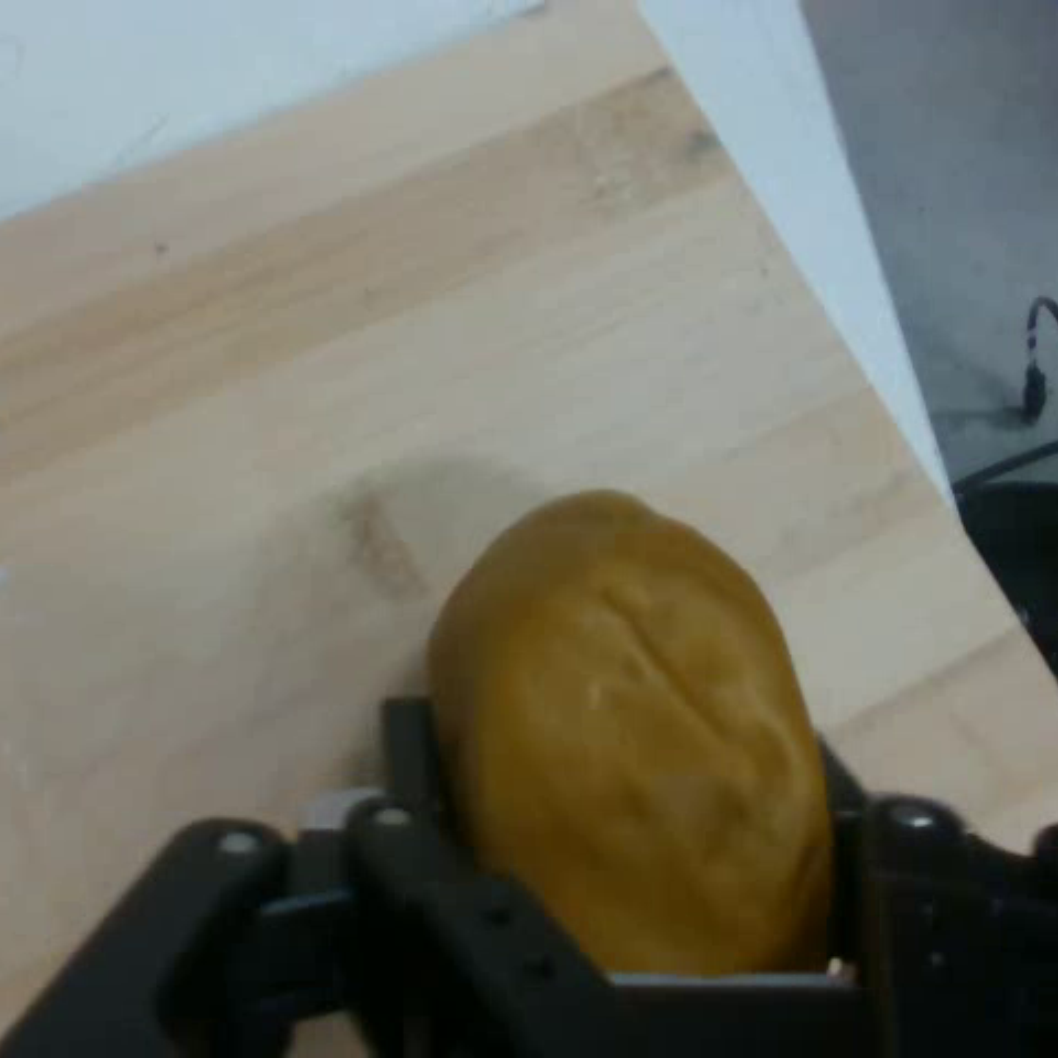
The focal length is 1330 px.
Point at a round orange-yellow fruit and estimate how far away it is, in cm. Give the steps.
Position in the image: (629, 748)
Opposite edges: (455, 790), (803, 703)
Size in the image = sqrt((803 - 455)^2 + (790 - 703)^2) = 359 px
Physical size: about 4.0 cm
Depth = focal length * physical size / size in the image = 1330 * 4.0 / 359 = 14.8 cm
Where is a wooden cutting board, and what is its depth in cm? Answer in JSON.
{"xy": [71, 523], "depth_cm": 22.1}
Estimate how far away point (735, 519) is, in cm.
23.1
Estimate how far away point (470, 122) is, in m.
0.25
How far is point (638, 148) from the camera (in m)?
0.25
